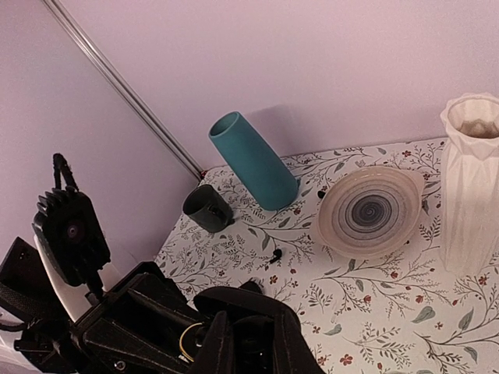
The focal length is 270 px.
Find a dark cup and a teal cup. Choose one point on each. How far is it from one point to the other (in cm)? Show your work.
Dark cup: pixel (205, 206), depth: about 56.8 cm
Teal cup: pixel (263, 174), depth: about 50.7 cm
Difference in the image plane: about 13.9 cm
Depth difference = 56.8 - 50.7 = 6.1 cm
Distance = sqrt(difference in the image plane^2 + depth difference^2) = sqrt(13.9^2 + 6.1^2) = 15.2 cm
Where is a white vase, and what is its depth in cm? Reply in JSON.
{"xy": [470, 117], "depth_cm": 17.8}
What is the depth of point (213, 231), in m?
0.625
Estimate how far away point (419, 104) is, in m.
0.415
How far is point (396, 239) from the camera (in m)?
0.361
